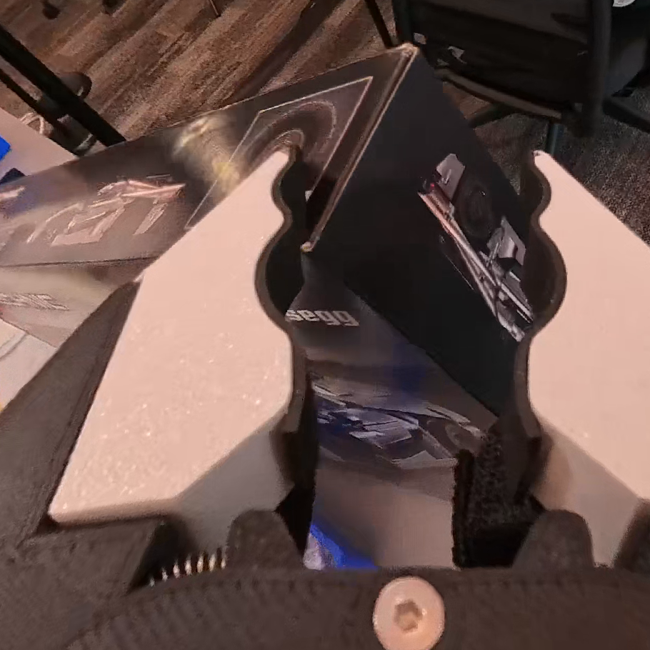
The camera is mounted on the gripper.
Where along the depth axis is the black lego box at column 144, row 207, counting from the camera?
8.0 inches

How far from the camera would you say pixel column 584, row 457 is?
2.6 inches

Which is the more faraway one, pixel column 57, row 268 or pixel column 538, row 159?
Pixel column 57, row 268

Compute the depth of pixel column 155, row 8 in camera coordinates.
100.3 inches

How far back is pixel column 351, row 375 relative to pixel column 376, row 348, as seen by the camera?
1.2 inches

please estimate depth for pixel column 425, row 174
5.9 inches

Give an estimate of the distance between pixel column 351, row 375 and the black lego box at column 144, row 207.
3.6 inches

